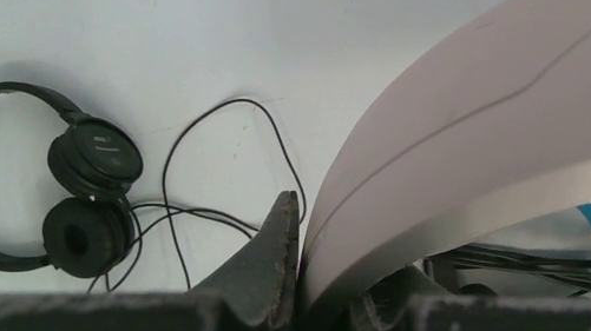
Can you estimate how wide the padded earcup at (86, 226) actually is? Roughly 7.0 cm
